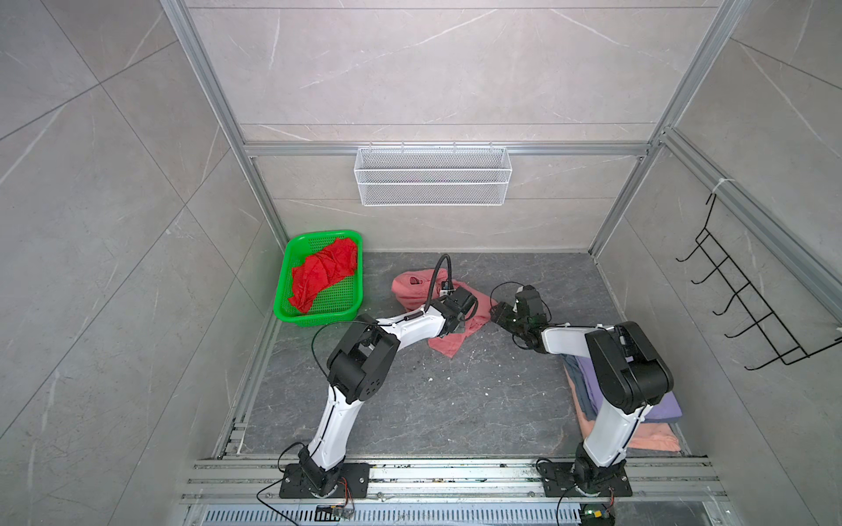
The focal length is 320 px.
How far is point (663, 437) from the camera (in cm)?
79.6
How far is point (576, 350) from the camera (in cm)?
63.1
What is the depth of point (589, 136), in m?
0.92
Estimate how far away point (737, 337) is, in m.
0.70
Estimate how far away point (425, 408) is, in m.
0.86
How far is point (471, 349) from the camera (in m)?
0.97
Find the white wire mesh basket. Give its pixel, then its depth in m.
(394, 179), 0.898 m
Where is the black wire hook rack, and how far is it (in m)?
(743, 291), 0.696 m
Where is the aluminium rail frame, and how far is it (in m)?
(444, 485), 0.753 m
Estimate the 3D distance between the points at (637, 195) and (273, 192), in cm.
119.9
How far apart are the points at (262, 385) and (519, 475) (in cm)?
71.8
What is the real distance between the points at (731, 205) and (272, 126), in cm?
114.1
